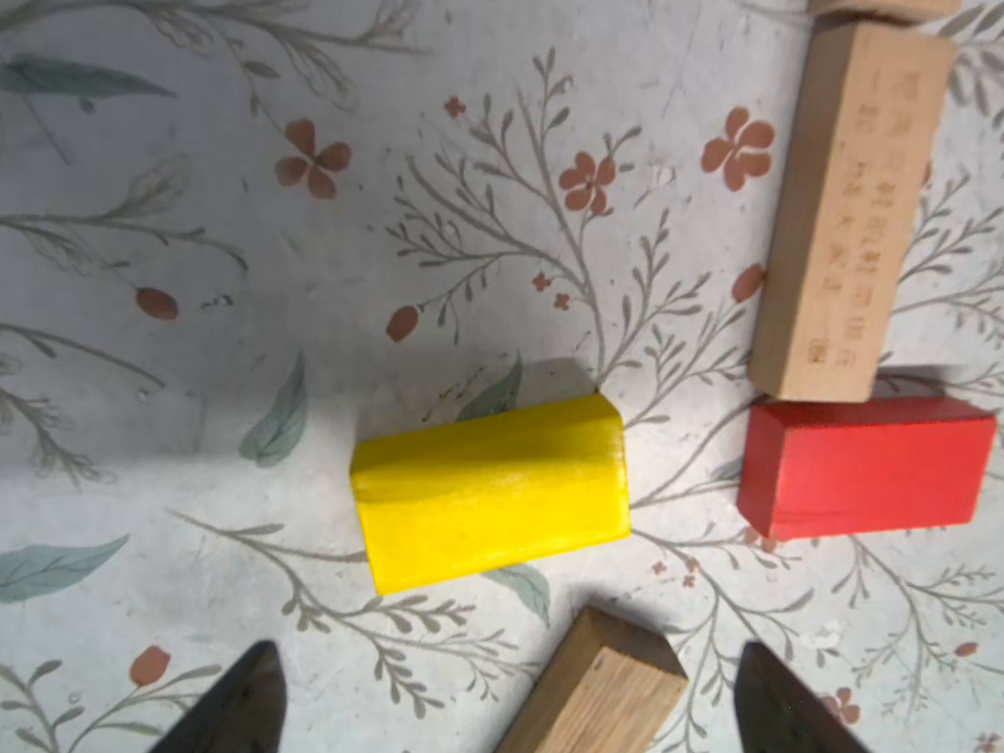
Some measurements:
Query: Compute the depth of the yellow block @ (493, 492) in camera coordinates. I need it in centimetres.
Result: 12.4 cm
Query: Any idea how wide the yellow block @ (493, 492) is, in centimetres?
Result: 3.2 cm
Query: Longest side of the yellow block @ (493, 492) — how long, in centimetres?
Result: 5.8 cm
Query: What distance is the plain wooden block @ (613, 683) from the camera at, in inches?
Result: 5.7 in
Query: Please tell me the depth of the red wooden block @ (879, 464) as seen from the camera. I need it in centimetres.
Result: 14.1 cm
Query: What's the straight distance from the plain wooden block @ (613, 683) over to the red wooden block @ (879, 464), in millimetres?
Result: 84 mm
